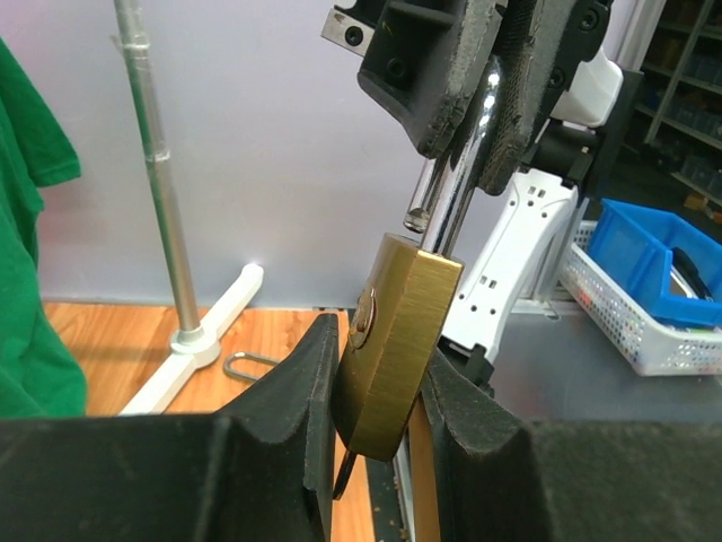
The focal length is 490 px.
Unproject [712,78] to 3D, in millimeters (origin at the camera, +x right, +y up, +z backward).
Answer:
(2889, 1582, -3839)

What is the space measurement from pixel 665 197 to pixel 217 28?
4.147 metres

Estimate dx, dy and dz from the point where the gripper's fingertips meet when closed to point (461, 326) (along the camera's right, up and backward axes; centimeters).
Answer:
(8.9, -3.3, -30.8)

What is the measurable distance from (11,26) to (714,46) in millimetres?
5002

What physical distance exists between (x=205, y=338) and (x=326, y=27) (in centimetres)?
51.4

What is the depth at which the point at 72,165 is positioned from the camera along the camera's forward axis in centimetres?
59.1

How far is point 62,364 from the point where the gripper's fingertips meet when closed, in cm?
44.1

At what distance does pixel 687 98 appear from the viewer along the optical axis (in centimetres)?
408.9

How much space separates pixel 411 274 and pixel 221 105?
0.608 metres

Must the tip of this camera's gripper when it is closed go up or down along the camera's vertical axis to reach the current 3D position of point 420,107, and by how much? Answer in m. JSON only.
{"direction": "up", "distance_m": 0.054}

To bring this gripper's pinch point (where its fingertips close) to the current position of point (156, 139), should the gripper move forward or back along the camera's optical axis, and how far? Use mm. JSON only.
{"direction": "forward", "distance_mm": 329}

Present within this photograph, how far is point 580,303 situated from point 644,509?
840 millimetres

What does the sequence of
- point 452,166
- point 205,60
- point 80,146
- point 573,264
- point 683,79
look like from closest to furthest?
point 452,166 → point 205,60 → point 80,146 → point 573,264 → point 683,79

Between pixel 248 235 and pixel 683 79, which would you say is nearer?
pixel 248 235

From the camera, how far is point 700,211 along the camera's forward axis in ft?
11.969

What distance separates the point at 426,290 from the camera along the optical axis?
97 millimetres

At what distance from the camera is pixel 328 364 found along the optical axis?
0.111m

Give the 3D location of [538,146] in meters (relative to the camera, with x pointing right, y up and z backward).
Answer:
(0.178, 0.124, -0.478)

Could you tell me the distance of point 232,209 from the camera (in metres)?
0.712

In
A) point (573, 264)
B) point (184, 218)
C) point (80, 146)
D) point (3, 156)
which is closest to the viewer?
point (3, 156)

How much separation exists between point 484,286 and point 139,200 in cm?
49.7

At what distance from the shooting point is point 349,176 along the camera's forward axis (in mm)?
697

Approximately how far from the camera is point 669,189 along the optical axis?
12.970 ft

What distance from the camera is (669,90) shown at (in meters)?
4.168

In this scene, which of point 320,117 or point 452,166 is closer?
point 452,166

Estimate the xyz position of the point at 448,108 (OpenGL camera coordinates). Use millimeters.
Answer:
(15, 28, -85)

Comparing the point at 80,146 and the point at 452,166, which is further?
the point at 80,146
